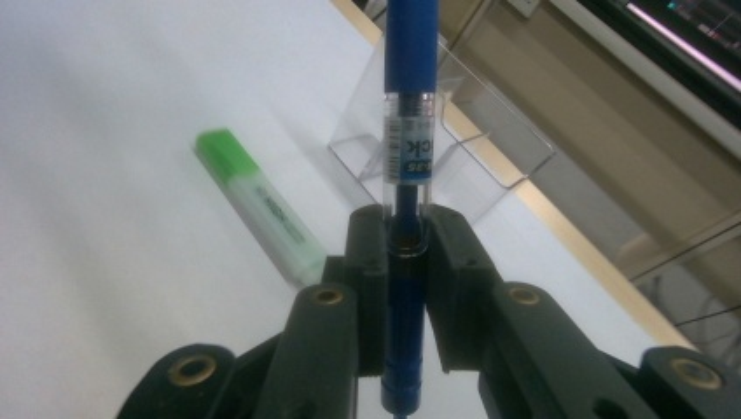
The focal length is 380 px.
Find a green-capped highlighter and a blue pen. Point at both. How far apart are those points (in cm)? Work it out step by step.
Green-capped highlighter: at (292, 247), depth ≈ 21.9 cm
Blue pen: at (397, 384), depth ≈ 9.0 cm
Offset across the image ≈ 5.5 cm
Depth offset = 21.9 − 9.0 = 12.9 cm
Distance = √(offset across the image² + depth offset²) = √(5.5² + 12.9²) = 14.0 cm
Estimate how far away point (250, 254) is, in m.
0.22
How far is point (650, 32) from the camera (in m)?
0.97
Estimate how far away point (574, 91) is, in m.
1.43
